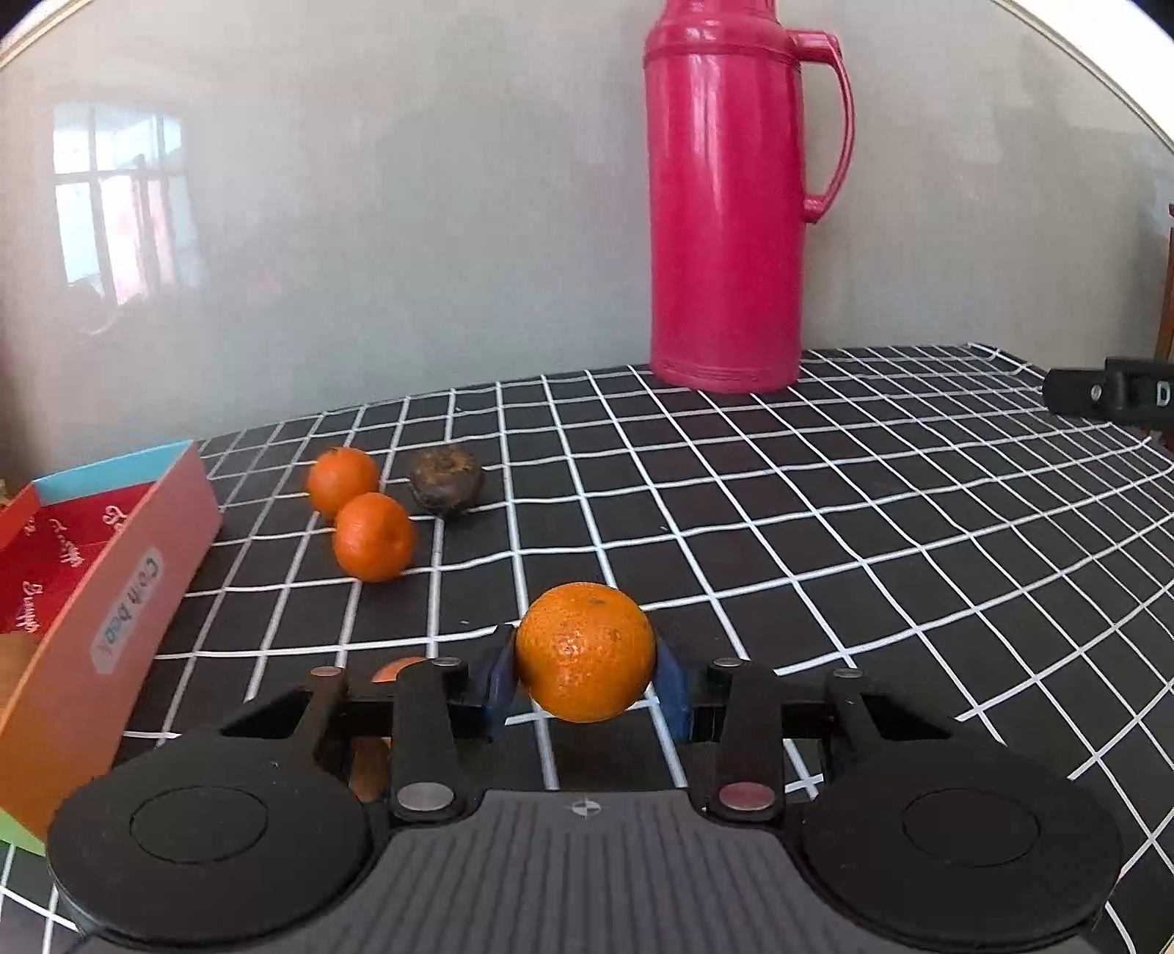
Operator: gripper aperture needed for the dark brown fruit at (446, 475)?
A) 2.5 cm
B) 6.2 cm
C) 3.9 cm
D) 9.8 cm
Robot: C)
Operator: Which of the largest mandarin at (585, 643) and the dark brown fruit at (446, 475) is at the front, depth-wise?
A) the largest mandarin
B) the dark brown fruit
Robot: A)
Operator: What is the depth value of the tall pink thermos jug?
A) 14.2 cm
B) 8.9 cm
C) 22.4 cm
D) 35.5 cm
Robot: D)
